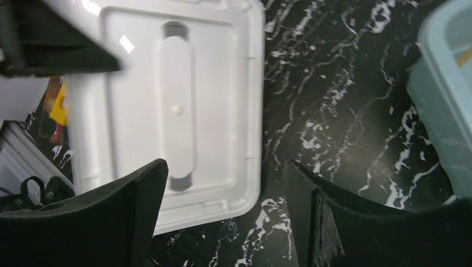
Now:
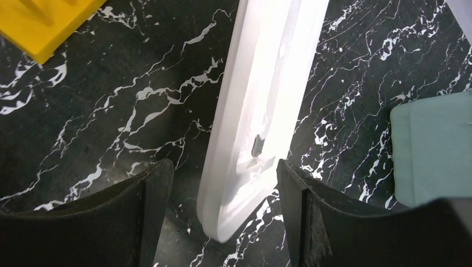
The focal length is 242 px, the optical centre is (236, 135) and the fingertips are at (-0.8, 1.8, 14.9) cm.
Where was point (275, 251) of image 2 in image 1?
[283, 260]
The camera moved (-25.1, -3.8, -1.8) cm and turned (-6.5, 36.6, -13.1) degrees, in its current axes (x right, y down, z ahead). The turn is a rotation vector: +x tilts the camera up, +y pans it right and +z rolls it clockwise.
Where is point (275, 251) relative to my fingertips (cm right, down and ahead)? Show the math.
In image 1: (283, 260)
Lens distortion: small
Corrected for the turn = (283, 260) rotated by (6.5, -36.6, 13.1) degrees = (93, 228)
Shift in x = 93 − 275 = -182 px
Pixels from centre = 93 − 236 = -143 px
Depth = (focal length × move right − pixels from centre × move ahead) / shift = (242 × (-25.1) − (-143) × (-1.8)) / (-182) = (-6074.2 − 257.4) / (-182) = -6331.6 / (-182) = 34.8 cm
Right of the camera ≈ 5.7 cm
Down from the camera ≈ 16.8 cm
From the fingertips = (right, down, depth) − fingertips = (5.7, 16.8, 34.8) − (-0.8, 1.8, 14.9) = (6.5, 15.0, 19.9) cm
Between the fingers? no
